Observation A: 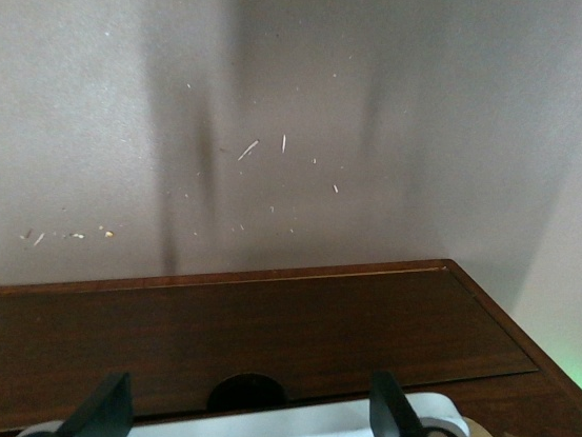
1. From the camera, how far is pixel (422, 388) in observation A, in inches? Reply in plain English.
I'd estimate 8.0 in.
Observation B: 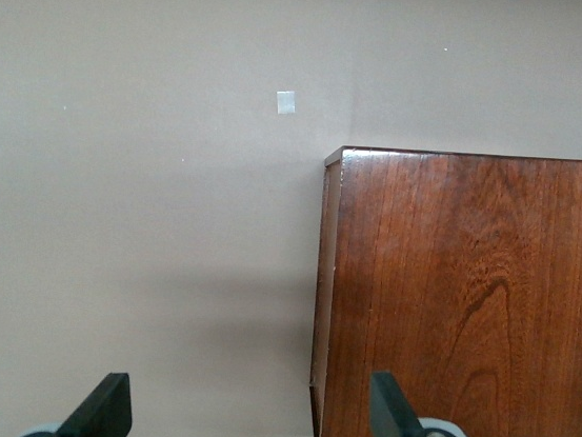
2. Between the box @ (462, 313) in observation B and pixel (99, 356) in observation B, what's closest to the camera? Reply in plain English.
The box @ (462, 313) in observation B is nearer.
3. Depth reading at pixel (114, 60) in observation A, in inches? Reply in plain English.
I'd estimate 8.4 in.
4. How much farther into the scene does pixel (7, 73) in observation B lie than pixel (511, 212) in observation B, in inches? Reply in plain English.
It's 7.4 in deeper.
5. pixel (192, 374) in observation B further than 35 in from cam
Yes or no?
No.
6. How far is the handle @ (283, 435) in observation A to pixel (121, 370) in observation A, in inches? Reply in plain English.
I'd say 4.0 in.
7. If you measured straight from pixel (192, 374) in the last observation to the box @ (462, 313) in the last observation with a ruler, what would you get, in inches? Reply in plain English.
The distance is about 16.1 in.
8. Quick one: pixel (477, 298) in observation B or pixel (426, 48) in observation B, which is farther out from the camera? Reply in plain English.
Pixel (426, 48) in observation B is the more distant one.
